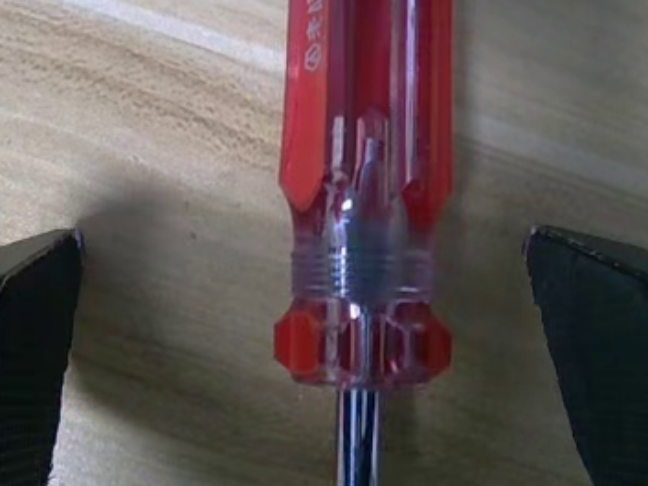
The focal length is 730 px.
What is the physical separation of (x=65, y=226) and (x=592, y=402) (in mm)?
73

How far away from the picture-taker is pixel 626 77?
119 mm

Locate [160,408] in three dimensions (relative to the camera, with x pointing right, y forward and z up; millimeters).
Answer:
(-23, 100, -23)

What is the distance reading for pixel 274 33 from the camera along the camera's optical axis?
4.39 inches

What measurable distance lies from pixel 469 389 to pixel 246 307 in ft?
0.108

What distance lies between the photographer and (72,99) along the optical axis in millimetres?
105

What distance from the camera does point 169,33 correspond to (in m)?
0.109

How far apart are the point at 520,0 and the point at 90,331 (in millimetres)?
84

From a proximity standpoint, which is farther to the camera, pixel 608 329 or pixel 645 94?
pixel 645 94

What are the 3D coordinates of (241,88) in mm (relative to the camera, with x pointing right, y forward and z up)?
(-13, 109, 24)

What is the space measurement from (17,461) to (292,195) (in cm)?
4.6

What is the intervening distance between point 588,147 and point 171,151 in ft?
0.211

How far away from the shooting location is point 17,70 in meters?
0.104

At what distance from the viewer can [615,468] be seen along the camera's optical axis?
3.33 inches

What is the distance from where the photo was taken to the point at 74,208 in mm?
103

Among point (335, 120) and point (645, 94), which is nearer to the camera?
point (335, 120)

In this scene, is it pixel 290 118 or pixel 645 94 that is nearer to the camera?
pixel 290 118

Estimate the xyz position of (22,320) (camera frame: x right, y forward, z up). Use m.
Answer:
(-0.033, 0.076, -0.008)

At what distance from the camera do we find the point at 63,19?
0.107m

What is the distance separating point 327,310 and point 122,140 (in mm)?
41

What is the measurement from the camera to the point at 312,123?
9.6 cm
